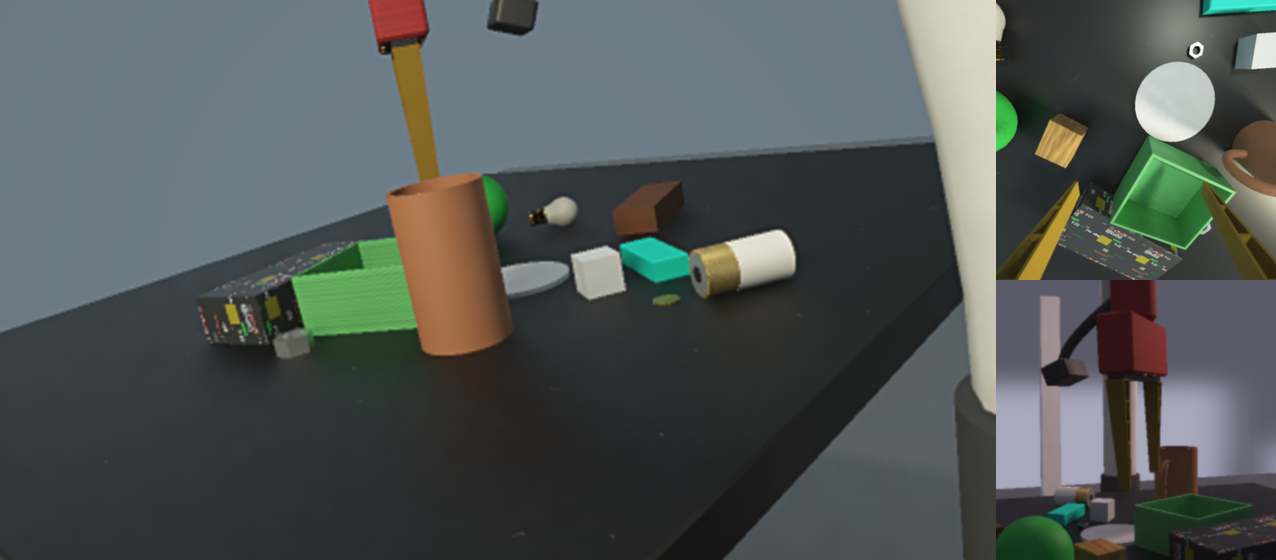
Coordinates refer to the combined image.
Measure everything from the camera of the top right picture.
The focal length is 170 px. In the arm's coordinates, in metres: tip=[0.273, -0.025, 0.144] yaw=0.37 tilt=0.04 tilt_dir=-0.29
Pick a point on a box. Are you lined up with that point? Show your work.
Box: at (1114, 240)
Going straight down, the gripper lands at: (1137, 145)
Gap right in the image ≈ -0.032 m
Gap up in the image ≈ -0.112 m
Image right, in the arm's axes = (cos(yaw), sin(yaw)) = (cos(0.37), sin(0.37)) = (0.932, 0.362)
Image up, in the arm's axes = (-sin(yaw), cos(yaw)) = (-0.362, 0.932)
Move = gap right * image right + gap up * image up = -0.032 * (0.932, 0.362) + (-0.112) * (-0.362, 0.932) = (0.011, -0.116) m
New position = tip + move = (0.273, -0.025) + (0.011, -0.116) = (0.284, -0.141) m
Distance to move = sqrt(0.011^2 + (-0.116)^2) = 0.117 m
Lined up (within 0.02 m)? 0.117 >= 0.02, so no
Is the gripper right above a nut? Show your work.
Nut: at (1200, 50)
Going straight down, the gripper lands at: (1137, 145)
Gap right in the image ≈ 0.063 m
Gap up in the image ≈ 0.107 m
Image right, in the arm's axes = (cos(yaw), sin(yaw)) = (cos(0.37), sin(0.37)) = (0.932, 0.362)
Image up, in the arm's axes = (-sin(yaw), cos(yaw)) = (-0.362, 0.932)
Move = gap right * image right + gap up * image up = 0.063 * (0.932, 0.362) + 0.107 * (-0.362, 0.932) = (0.020, 0.123) m
New position = tip + move = (0.273, -0.025) + (0.020, 0.123) = (0.293, 0.098) m
Distance to move = sqrt(0.020^2 + 0.123^2) = 0.125 m
Lined up (within 0.02 m)? 0.125 >= 0.02, so no
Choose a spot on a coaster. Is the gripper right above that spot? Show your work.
Coaster: at (1175, 101)
Going straight down, the gripper lands at: (1137, 145)
Gap right in the image ≈ 0.042 m
Gap up in the image ≈ 0.057 m
Image right, in the arm's axes = (cos(yaw), sin(yaw)) = (cos(0.37), sin(0.37)) = (0.932, 0.362)
Image up, in the arm's axes = (-sin(yaw), cos(yaw)) = (-0.362, 0.932)
Move = gap right * image right + gap up * image up = 0.042 * (0.932, 0.362) + 0.057 * (-0.362, 0.932) = (0.019, 0.068) m
New position = tip + move = (0.273, -0.025) + (0.019, 0.068) = (0.292, 0.043) m
Distance to move = sqrt(0.019^2 + 0.068^2) = 0.071 m
Lined up (within 0.02 m)? 0.071 >= 0.02, so no
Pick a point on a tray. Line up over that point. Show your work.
Tray: at (1166, 194)
Going straight down, the gripper lands at: (1137, 145)
Gap right in the image ≈ 0.040 m
Gap up in the image ≈ -0.076 m
Image right, in the arm's axes = (cos(yaw), sin(yaw)) = (cos(0.37), sin(0.37)) = (0.932, 0.362)
Image up, in the arm's axes = (-sin(yaw), cos(yaw)) = (-0.362, 0.932)
Move = gap right * image right + gap up * image up = 0.040 * (0.932, 0.362) + (-0.076) * (-0.362, 0.932) = (0.065, -0.056) m
New position = tip + move = (0.273, -0.025) + (0.065, -0.056) = (0.338, -0.081) m
Distance to move = sqrt(0.065^2 + (-0.056)^2) = 0.086 m
Lined up already (within 0.02 m)? 0.086 >= 0.02, so no
